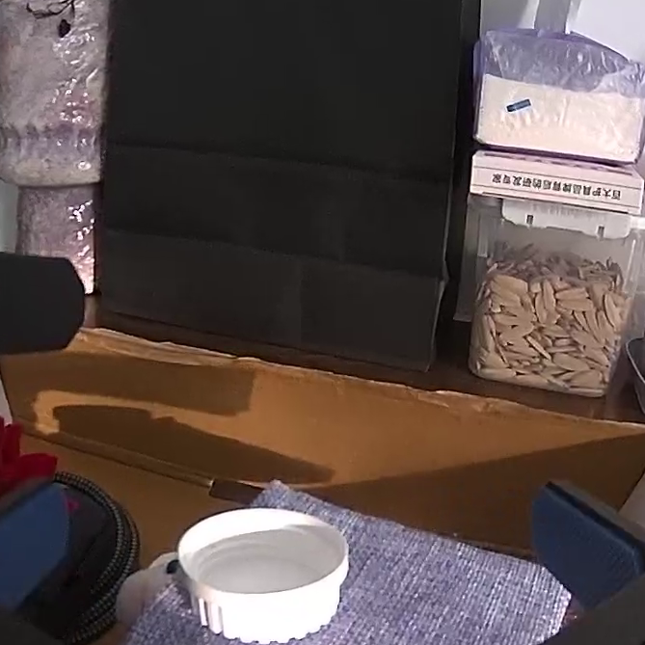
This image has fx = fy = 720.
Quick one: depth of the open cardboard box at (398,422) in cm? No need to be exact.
Approx. 29 cm.

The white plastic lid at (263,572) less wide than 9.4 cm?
Yep.

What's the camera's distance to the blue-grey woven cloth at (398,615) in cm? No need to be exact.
Approx. 16 cm.

